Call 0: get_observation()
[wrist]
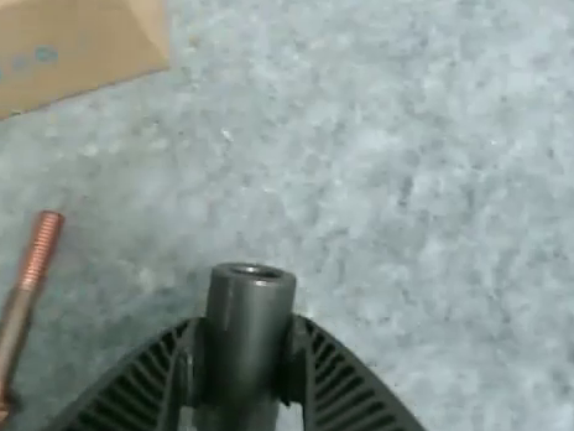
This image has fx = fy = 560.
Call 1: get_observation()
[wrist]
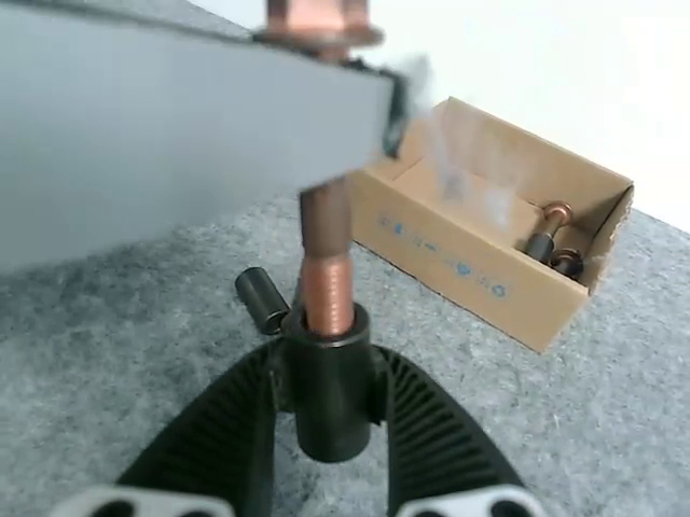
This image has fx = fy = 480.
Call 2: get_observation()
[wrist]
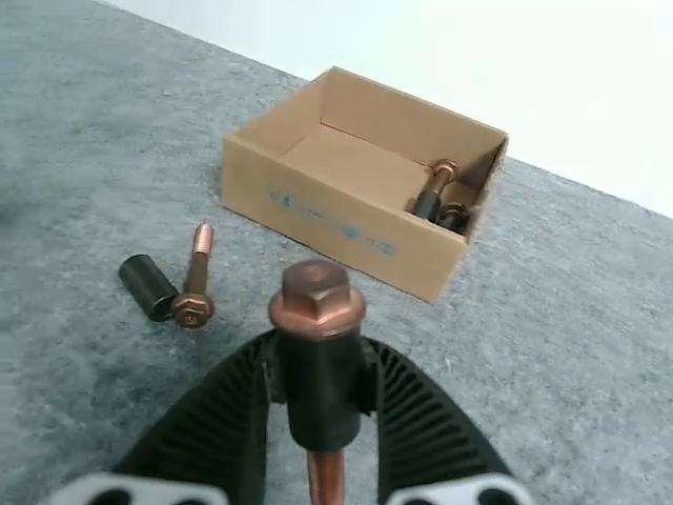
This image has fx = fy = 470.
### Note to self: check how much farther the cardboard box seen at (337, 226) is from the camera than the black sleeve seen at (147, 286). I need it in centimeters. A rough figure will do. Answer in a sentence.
The gap is 4 cm.

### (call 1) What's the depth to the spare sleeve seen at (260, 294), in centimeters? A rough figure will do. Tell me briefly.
Estimated at 25 cm.

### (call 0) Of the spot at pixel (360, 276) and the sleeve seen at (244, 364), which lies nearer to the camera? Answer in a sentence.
It's the sleeve seen at (244, 364).

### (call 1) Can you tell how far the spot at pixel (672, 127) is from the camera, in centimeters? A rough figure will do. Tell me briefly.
Looks like 38 cm.

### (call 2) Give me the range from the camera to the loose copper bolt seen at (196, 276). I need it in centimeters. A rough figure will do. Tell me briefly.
Looks like 25 cm.

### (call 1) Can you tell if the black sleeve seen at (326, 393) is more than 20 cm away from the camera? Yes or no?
no

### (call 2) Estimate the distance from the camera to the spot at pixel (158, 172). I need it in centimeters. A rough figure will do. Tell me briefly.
Roughly 32 cm from the viewpoint.

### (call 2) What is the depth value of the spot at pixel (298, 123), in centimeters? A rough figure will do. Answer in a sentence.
I'd say 36 cm.

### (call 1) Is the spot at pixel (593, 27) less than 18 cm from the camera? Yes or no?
no

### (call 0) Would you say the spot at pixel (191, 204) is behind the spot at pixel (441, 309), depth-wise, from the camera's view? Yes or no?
yes

